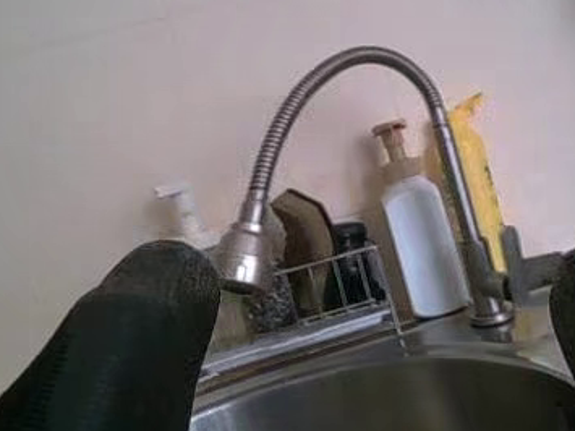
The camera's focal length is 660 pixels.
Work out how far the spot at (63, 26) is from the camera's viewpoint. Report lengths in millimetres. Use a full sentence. From the look of it, the spot at (63, 26) is 655 mm from the camera.
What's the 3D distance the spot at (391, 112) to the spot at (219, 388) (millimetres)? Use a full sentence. From the spot at (391, 112) to the spot at (219, 388) it is 313 mm.
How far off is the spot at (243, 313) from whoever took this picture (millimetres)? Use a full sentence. The spot at (243, 313) lies at roughly 618 mm from the camera.
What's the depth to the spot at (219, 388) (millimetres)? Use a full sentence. The z-distance from the camera to the spot at (219, 388) is 584 mm.
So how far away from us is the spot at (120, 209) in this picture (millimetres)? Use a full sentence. Along the camera's viewing axis, the spot at (120, 209) is 655 mm out.
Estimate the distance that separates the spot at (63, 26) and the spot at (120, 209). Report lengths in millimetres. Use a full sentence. In the real scene, the spot at (63, 26) and the spot at (120, 209) are separated by 186 mm, point to point.
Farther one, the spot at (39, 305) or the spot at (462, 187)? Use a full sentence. Between the spot at (39, 305) and the spot at (462, 187), the more distant from the lens is the spot at (39, 305).
